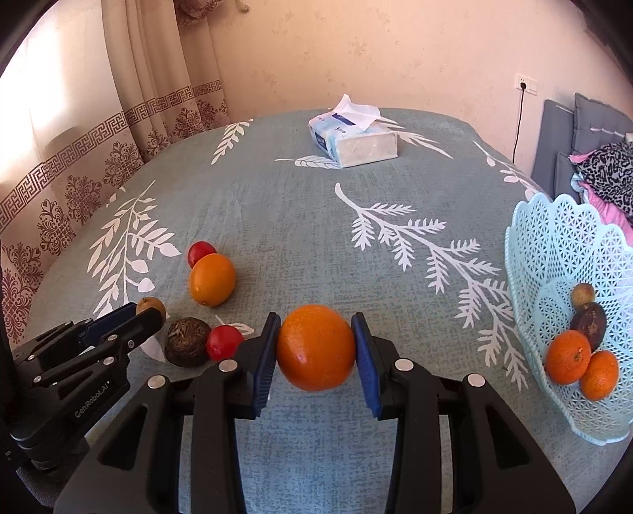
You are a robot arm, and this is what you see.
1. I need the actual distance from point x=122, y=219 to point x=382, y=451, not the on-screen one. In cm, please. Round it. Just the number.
43
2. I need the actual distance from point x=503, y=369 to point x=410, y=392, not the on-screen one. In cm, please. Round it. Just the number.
11
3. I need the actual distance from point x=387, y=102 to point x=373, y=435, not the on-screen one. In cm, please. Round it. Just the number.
115
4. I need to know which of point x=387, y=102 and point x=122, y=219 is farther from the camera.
point x=387, y=102
